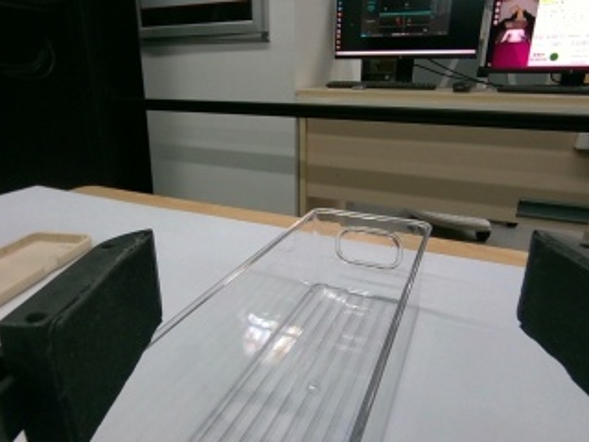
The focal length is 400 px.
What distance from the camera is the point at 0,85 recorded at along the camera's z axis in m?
1.352

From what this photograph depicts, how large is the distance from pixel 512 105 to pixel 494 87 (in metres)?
0.502

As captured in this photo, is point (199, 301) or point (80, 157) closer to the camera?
point (199, 301)

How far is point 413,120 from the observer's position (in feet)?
3.541

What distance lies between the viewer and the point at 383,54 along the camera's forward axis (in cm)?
170.5

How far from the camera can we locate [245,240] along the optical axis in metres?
0.463

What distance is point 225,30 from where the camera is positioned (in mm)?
1510

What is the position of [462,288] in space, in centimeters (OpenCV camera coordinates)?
(15.2, 6.1, 35.7)

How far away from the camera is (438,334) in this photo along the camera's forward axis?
29.2 centimetres

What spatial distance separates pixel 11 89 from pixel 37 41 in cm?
18.8

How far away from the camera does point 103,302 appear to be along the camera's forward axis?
0.071 m

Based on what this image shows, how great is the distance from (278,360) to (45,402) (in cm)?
21.9

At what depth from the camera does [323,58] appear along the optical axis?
5.548ft

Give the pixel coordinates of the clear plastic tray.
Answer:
(319, 350)

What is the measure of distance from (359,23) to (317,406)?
1769 millimetres

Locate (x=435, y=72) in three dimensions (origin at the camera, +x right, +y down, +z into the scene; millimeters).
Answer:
(614, -645, 1721)

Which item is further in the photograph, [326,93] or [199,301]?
[326,93]

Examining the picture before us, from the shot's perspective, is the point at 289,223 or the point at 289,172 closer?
the point at 289,223
